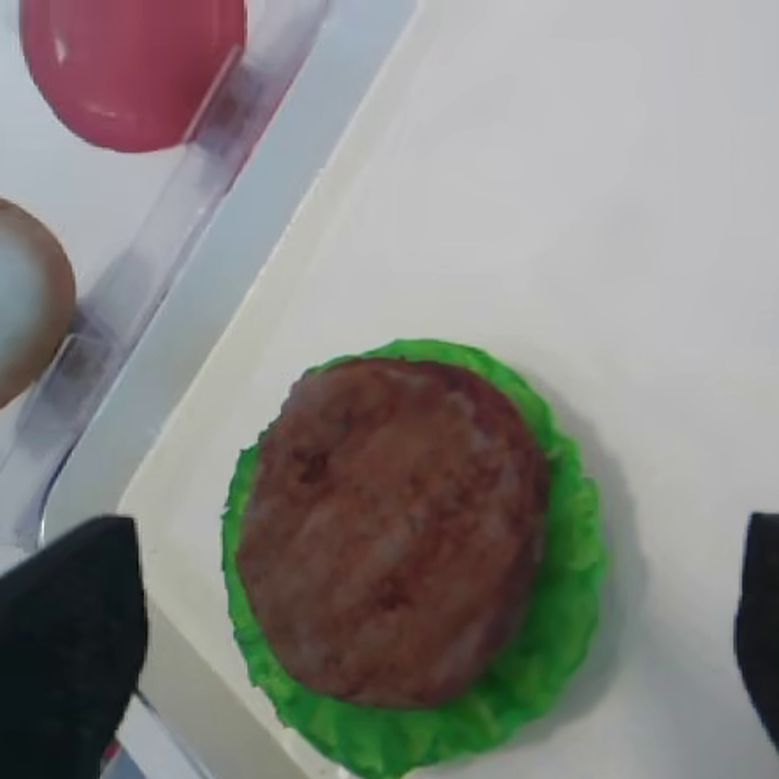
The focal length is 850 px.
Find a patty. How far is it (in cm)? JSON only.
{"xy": [393, 543], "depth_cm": 20.7}
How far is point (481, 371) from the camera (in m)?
0.245
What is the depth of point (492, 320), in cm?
26.9
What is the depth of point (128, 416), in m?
0.315
